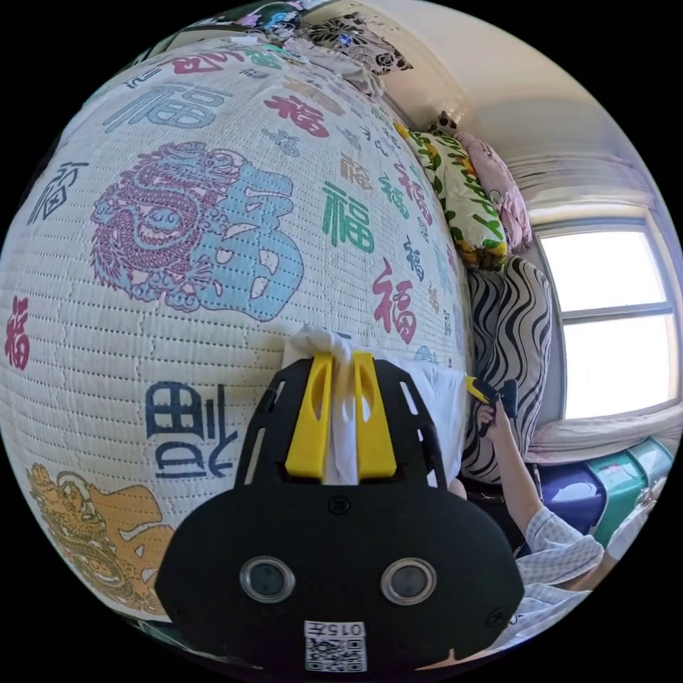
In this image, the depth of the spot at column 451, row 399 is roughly 45.2 centimetres.
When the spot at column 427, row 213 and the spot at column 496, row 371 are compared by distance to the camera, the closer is the spot at column 427, row 213.
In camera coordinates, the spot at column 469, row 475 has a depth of 65.0 centimetres.
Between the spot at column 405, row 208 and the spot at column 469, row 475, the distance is 98.6 centimetres.
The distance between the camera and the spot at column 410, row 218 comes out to 40.8 centimetres.
